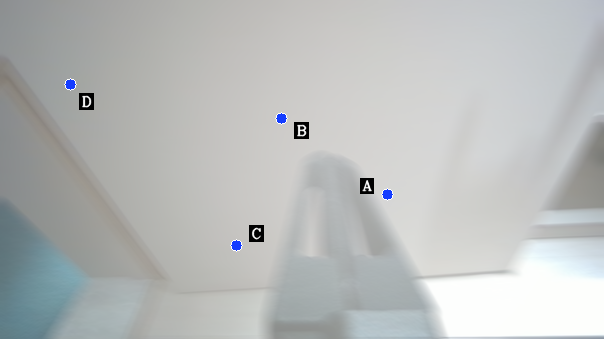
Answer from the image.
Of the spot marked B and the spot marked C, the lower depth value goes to the spot marked B.
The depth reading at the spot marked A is 65.1 cm.
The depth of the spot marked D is 49.9 cm.
